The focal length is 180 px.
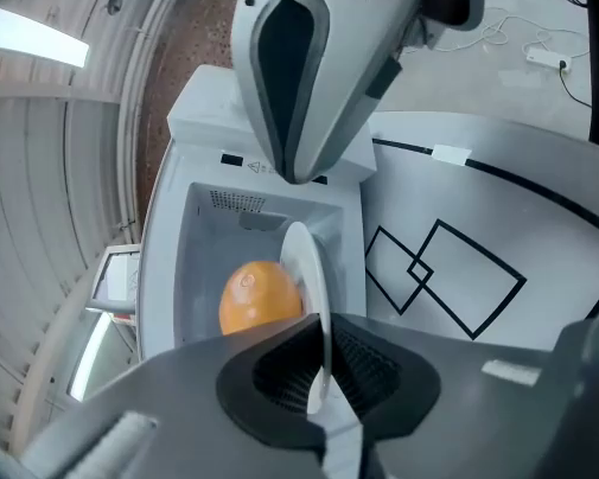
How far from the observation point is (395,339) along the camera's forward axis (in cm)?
6.3

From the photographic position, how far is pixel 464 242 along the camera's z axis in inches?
4.74

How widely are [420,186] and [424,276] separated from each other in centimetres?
10.1

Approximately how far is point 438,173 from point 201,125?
239mm

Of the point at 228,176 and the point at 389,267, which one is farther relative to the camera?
the point at 389,267

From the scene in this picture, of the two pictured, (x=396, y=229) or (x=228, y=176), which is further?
(x=396, y=229)

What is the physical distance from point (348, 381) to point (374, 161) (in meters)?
0.23

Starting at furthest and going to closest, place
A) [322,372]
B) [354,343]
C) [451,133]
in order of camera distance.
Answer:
[451,133]
[322,372]
[354,343]

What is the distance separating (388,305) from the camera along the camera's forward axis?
19.7cm

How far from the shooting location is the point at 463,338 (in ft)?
0.36

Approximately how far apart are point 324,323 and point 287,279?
0.06 meters

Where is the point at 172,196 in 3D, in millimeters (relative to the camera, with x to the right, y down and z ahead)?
(-120, -39, 152)

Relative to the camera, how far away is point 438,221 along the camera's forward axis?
14.7 cm

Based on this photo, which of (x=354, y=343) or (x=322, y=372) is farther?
(x=322, y=372)

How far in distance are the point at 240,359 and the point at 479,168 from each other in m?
0.21

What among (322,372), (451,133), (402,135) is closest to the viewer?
(322,372)

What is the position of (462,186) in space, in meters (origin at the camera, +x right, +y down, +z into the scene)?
(0.149, -0.049, 0.122)

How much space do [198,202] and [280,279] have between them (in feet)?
0.44

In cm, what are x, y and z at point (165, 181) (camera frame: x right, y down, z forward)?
(-13.0, -5.3, 15.1)

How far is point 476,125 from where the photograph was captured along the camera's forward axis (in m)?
0.10

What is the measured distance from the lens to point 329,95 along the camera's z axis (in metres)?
0.05

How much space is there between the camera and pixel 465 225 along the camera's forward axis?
12.0 centimetres

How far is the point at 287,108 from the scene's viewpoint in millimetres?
82
